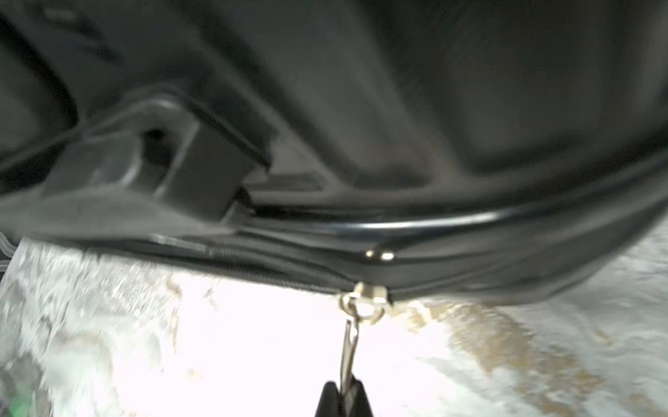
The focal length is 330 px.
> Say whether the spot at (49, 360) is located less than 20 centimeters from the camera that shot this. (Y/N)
N
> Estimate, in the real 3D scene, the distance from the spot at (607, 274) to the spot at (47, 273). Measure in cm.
59.1
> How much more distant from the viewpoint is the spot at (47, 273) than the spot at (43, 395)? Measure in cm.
10.2
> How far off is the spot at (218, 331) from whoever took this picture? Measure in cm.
25.6
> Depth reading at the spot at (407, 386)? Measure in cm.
17.0
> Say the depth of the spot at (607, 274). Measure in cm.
14.2
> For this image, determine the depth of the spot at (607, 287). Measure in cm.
14.0
